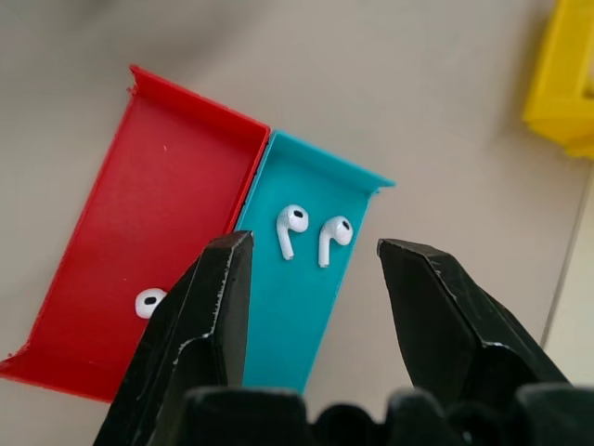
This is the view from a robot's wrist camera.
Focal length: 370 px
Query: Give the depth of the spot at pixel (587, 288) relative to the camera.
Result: approximately 25.9 cm
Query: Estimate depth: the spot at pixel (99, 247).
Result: approximately 18.5 cm
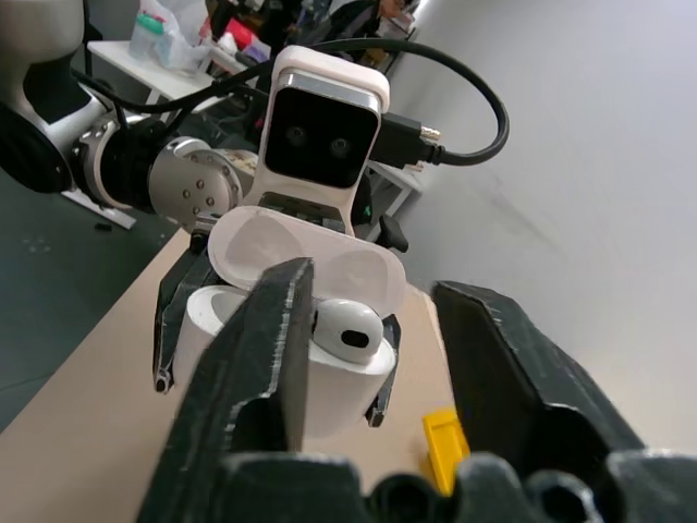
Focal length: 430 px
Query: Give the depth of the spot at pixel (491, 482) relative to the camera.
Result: approximately 5.5 cm
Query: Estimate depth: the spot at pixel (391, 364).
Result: approximately 11.7 cm
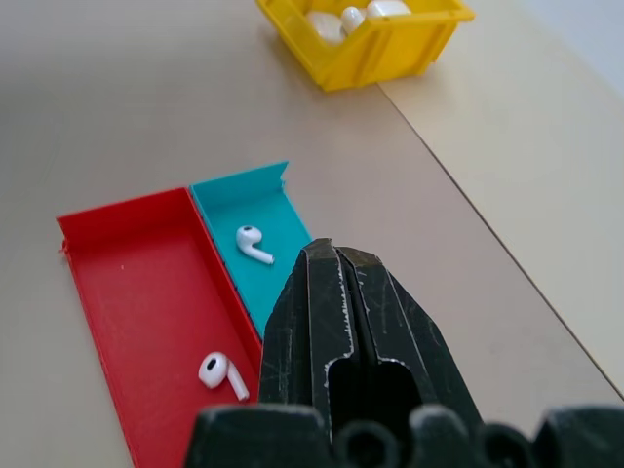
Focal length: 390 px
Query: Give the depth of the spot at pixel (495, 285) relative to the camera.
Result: approximately 29.9 cm
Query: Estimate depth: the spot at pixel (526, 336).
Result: approximately 28.0 cm
